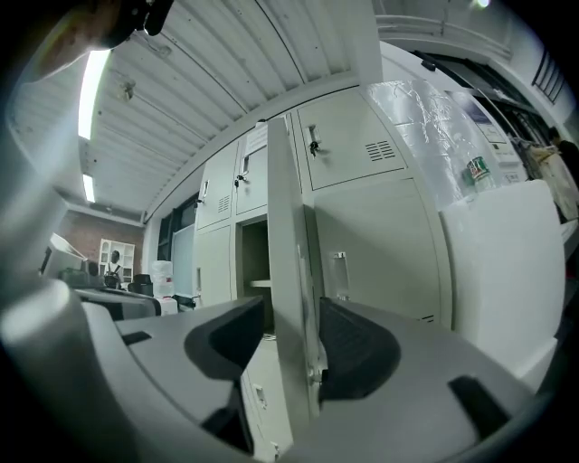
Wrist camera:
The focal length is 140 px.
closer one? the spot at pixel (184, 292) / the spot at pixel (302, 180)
The spot at pixel (302, 180).
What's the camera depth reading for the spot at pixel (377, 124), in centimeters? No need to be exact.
31 cm.
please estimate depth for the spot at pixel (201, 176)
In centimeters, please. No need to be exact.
186 cm.
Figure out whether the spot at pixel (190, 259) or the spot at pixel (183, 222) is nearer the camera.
The spot at pixel (190, 259).
